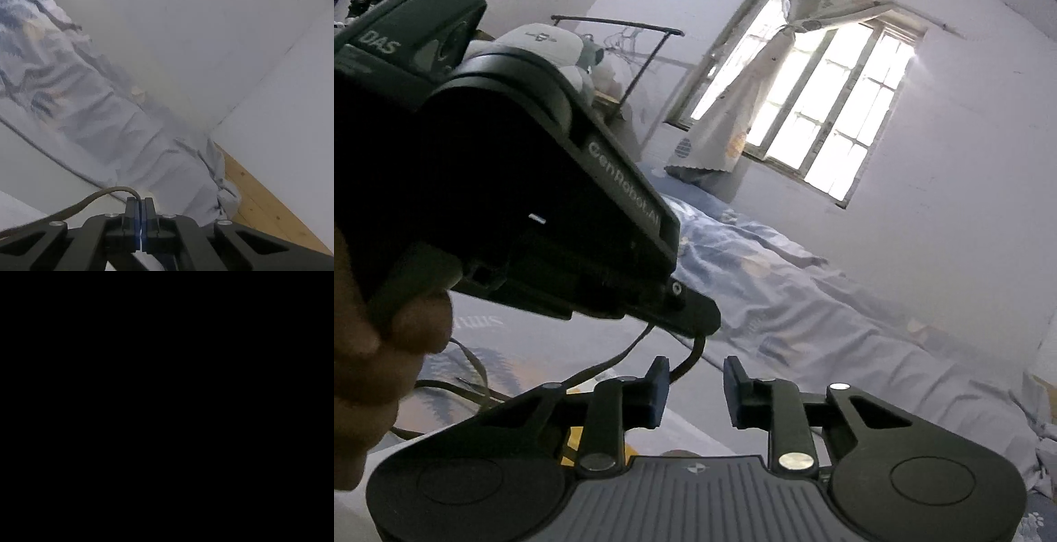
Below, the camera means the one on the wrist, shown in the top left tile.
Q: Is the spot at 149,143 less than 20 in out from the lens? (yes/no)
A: No
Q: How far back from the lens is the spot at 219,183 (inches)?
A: 48.4 in
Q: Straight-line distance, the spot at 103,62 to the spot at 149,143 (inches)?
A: 16.3 in
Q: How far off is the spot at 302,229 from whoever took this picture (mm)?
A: 1022 mm
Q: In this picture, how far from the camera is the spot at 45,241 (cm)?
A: 7.3 cm
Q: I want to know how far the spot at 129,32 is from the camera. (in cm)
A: 127.3 cm
